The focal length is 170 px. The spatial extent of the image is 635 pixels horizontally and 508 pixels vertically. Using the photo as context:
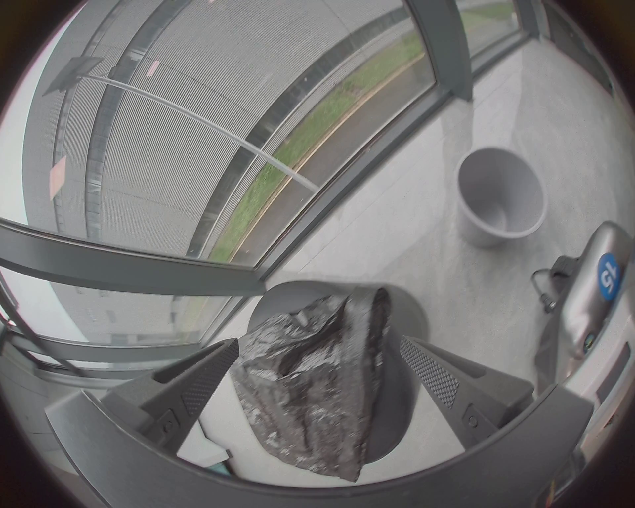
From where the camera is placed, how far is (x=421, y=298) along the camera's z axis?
1.675 feet

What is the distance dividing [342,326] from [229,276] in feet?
2.669

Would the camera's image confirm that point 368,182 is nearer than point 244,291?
Yes

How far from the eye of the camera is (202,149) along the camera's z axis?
0.399 meters

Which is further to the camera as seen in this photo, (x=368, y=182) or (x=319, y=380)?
(x=368, y=182)

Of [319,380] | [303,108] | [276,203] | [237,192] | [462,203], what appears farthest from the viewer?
[276,203]

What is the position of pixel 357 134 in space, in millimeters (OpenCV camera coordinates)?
(157, -487, 599)

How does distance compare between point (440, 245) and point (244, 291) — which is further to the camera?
point (244, 291)

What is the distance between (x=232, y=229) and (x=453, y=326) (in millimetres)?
896

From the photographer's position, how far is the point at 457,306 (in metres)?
0.439

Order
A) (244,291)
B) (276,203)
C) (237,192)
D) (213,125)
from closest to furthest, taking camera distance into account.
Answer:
(213,125) → (237,192) → (276,203) → (244,291)

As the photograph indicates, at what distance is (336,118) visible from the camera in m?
0.514

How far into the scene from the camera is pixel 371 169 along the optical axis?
66.3cm

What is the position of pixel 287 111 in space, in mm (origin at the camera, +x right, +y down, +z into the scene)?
(-96, -446, 433)

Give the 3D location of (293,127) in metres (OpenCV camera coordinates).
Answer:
(-0.083, -0.420, 0.483)

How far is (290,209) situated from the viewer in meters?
0.757

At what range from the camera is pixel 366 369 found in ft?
0.458

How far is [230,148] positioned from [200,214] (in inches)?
10.49

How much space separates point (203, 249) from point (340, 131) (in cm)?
74.4

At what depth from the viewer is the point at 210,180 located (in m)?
0.483

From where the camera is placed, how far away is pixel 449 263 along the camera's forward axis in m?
0.471

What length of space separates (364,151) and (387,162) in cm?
10.3

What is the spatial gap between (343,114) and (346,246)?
1.680ft
